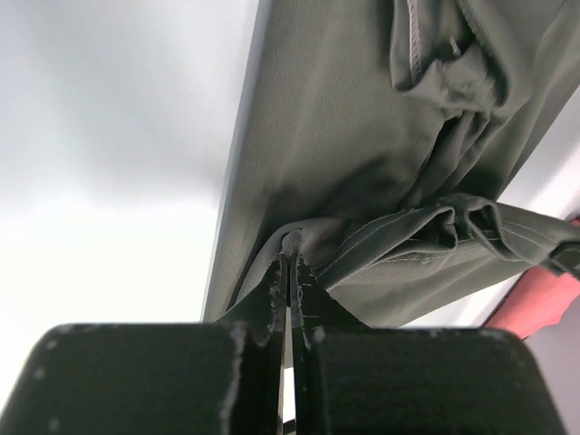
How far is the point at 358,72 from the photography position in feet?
0.443

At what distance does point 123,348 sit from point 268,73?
10.7cm

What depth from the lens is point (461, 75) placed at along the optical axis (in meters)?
0.152

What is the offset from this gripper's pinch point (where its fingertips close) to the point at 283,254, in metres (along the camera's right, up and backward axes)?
(-0.001, 0.002, 0.002)

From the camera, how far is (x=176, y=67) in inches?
4.42

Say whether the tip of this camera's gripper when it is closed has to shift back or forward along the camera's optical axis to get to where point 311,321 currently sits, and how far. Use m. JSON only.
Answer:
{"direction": "back", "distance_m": 0.070}

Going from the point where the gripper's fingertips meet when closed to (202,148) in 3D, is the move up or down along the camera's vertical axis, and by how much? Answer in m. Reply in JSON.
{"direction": "up", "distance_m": 0.043}

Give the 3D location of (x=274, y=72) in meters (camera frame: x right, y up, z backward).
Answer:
(-0.006, 0.049, -0.120)

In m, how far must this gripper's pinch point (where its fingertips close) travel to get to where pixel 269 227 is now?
0.022

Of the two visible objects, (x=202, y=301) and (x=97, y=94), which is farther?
(x=202, y=301)

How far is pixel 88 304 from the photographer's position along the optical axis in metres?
0.154

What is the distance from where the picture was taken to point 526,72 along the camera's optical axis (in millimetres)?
165

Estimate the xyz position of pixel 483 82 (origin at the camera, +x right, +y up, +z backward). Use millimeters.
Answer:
(89, 61, -160)

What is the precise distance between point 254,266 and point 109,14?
0.379ft

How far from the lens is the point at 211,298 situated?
18.5cm

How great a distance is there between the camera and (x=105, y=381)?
3.0 centimetres

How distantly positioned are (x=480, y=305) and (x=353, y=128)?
15.03 inches

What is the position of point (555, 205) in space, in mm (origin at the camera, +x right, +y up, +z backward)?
(264, 11, -344)

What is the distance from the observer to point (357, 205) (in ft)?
0.610

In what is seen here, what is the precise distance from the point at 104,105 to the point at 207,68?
0.034m

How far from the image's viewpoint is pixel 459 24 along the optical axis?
0.456 ft

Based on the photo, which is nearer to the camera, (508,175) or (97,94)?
(97,94)

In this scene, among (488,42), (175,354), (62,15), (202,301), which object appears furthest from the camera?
(202,301)

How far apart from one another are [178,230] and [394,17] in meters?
0.117

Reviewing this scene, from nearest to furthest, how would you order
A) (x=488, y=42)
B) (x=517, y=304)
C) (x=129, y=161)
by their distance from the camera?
(x=129, y=161) → (x=488, y=42) → (x=517, y=304)

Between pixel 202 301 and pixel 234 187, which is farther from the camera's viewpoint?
pixel 202 301

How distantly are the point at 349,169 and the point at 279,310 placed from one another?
97mm
